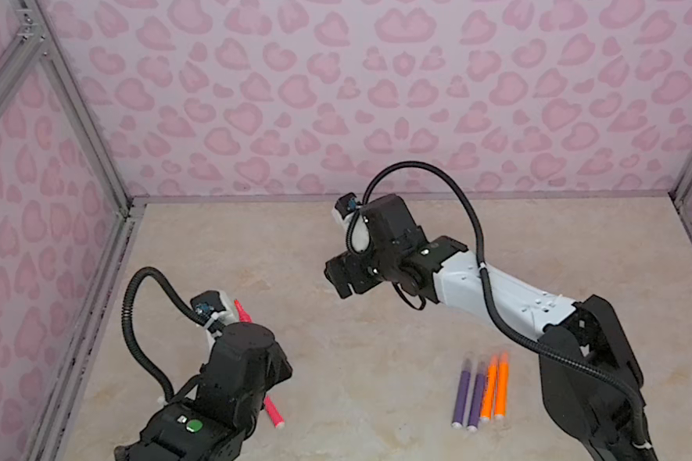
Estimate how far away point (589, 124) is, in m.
1.141
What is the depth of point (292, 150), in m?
1.173
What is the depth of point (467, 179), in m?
1.237
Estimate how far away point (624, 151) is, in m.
1.189
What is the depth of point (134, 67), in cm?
103.1
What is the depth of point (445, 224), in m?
1.189
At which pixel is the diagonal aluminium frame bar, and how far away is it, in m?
(16, 63), 0.871 m
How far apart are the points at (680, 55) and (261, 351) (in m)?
0.894
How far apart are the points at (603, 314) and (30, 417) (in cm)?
90.8
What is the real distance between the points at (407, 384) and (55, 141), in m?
0.747
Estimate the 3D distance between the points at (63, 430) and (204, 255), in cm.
38.7
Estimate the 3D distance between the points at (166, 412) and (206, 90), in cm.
66.4
